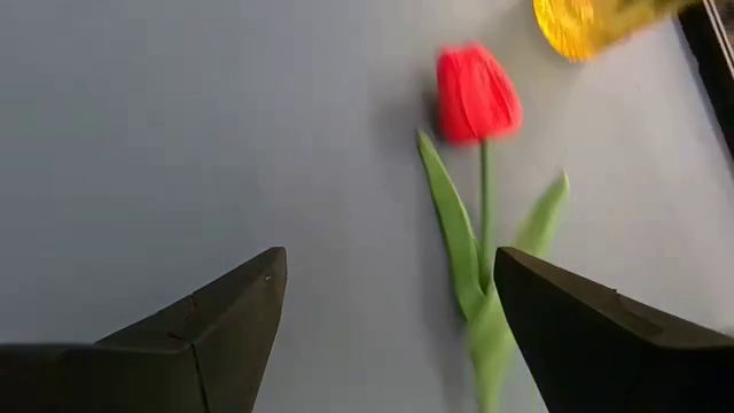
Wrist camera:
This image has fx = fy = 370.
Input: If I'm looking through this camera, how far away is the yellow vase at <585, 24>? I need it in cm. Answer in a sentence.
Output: In this image, the depth of the yellow vase at <585, 24> is roughly 21.8 cm.
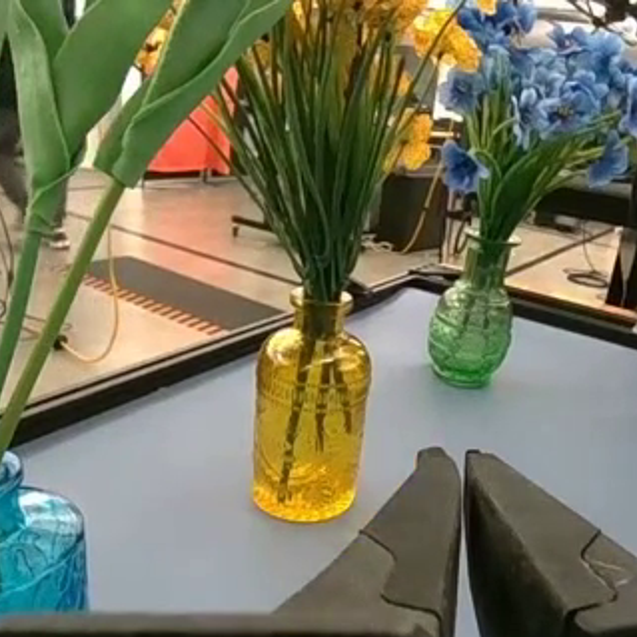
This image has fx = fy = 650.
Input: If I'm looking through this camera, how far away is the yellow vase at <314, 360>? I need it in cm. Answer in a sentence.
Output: In this image, the depth of the yellow vase at <314, 360> is roughly 34.1 cm.
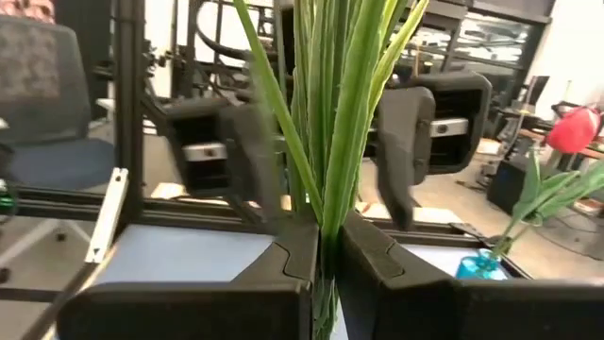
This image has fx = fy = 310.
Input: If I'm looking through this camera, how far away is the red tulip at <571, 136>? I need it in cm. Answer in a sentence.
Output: In this image, the depth of the red tulip at <571, 136> is roughly 30.3 cm.
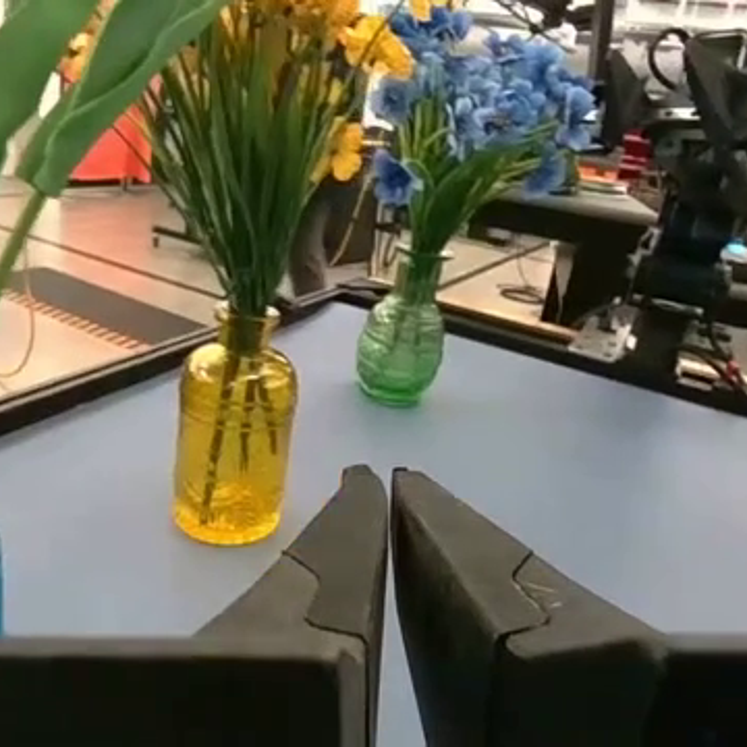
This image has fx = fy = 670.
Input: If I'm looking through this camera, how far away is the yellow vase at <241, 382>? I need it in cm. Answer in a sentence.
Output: In this image, the depth of the yellow vase at <241, 382> is roughly 34.1 cm.
